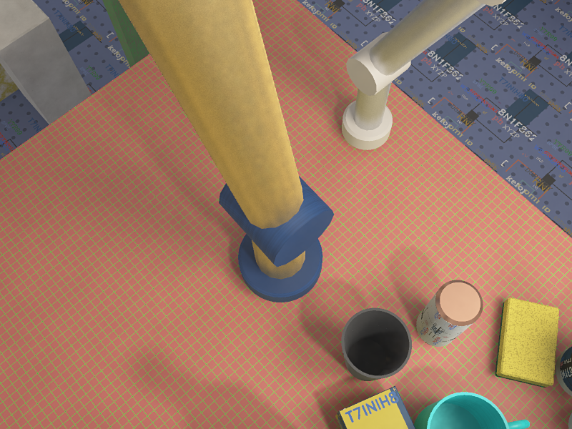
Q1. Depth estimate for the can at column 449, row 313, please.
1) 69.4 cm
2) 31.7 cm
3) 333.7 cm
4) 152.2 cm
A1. 1)

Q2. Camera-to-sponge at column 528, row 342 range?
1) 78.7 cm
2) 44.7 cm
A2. 1)

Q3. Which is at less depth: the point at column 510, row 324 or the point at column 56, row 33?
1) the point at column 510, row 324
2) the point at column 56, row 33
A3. 1)

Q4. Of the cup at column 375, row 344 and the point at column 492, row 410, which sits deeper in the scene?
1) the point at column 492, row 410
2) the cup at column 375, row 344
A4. 2)

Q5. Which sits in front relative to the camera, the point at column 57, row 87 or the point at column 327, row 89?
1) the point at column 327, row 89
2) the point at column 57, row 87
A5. 1)

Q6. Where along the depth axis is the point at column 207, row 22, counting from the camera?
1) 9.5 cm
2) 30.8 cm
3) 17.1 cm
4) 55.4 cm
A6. 2)

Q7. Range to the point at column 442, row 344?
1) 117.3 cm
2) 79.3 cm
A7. 2)

